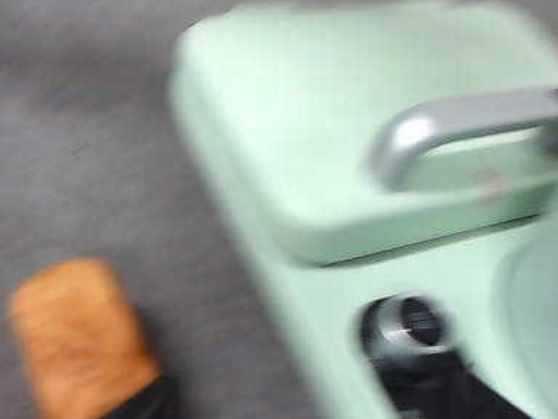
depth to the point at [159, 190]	16 in.
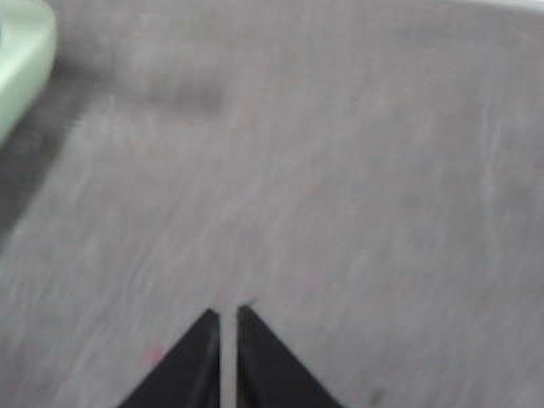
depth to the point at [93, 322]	10 in.
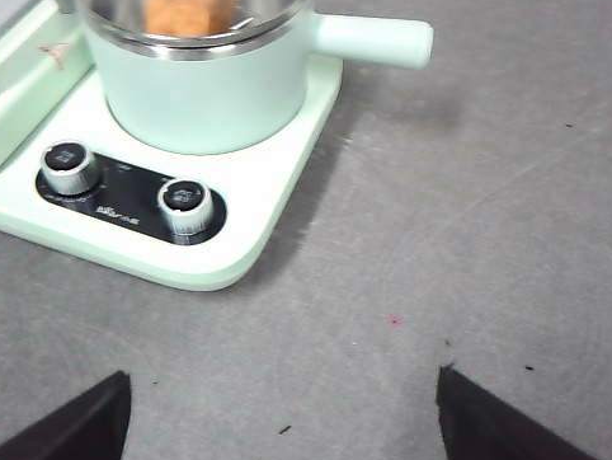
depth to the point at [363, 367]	15 in.
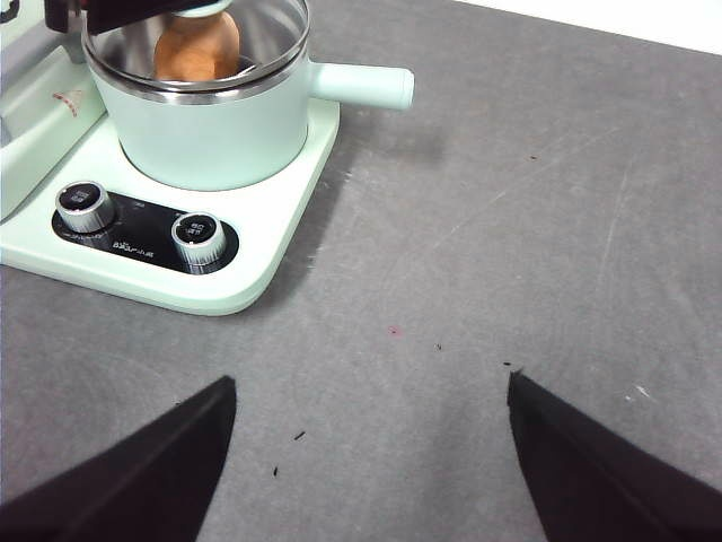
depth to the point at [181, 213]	15 in.
